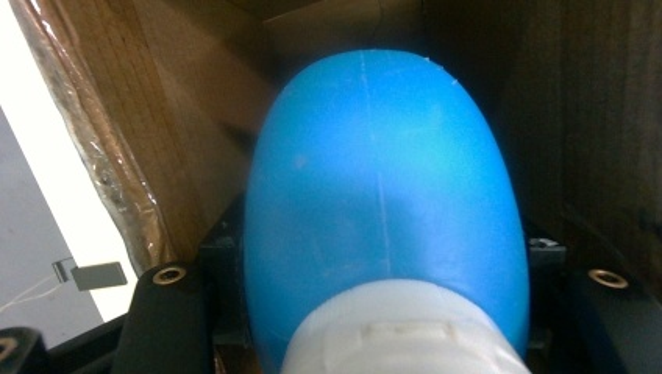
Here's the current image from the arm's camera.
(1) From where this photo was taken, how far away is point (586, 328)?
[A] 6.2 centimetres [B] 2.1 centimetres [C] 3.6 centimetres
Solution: A
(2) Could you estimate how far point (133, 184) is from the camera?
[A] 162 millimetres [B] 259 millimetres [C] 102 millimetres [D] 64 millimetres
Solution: D
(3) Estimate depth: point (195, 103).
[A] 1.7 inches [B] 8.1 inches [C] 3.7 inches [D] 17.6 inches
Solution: C
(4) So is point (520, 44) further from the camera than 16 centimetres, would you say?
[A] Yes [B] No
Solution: B
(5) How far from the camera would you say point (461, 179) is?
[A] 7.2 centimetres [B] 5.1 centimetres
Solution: A
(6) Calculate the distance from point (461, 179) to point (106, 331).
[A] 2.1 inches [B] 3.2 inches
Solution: B
